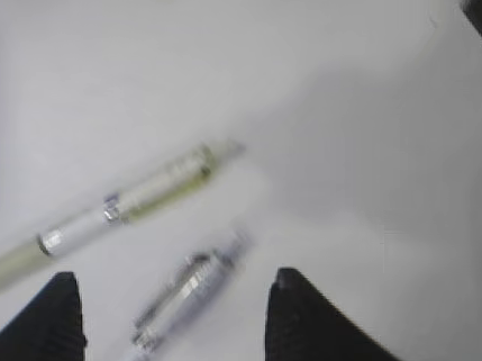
Laterally, the pen @ (190,171) lies away from the gripper tips by 1.0 cm to the right.
The camera's distance to the pen @ (190,171) comes out to 23.7 cm.
